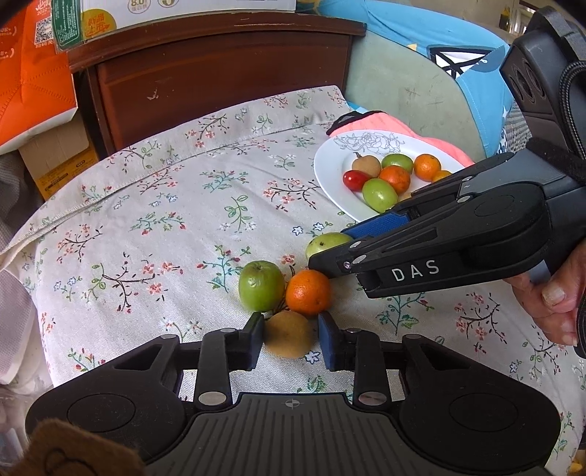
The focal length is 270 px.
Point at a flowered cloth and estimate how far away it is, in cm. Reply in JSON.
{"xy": [154, 204], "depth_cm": 24.1}
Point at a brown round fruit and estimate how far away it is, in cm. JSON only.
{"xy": [289, 335], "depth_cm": 14.0}
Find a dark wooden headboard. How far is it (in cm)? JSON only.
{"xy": [219, 73], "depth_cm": 30.2}
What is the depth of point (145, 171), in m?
0.271
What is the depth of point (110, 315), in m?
0.161
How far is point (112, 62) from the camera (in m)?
0.198
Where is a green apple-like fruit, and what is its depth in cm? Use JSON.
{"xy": [261, 285], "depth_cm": 15.4}
